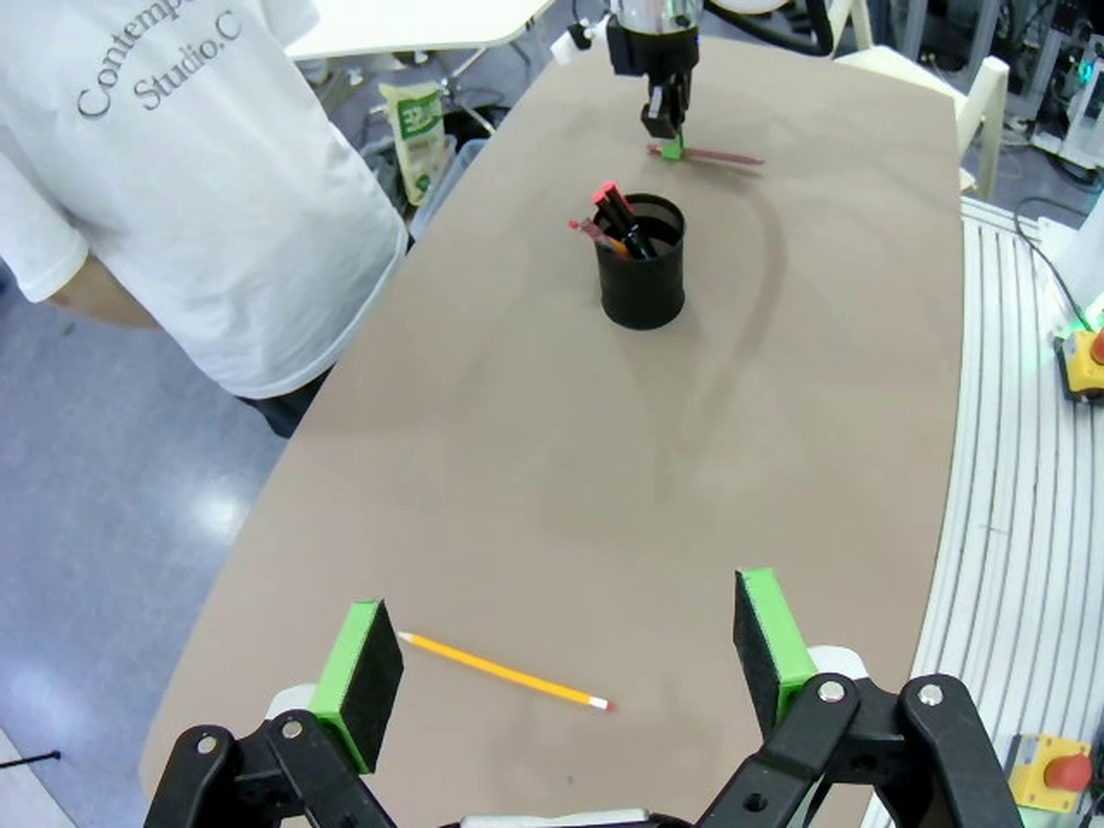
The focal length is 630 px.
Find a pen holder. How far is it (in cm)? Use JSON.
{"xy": [642, 288], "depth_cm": 54.1}
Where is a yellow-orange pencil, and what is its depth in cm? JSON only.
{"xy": [423, 642], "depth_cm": 48.0}
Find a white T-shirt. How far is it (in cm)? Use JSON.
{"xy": [169, 150], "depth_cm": 50.0}
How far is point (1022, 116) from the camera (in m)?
1.846
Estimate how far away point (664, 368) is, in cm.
56.9
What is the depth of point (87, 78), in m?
0.385
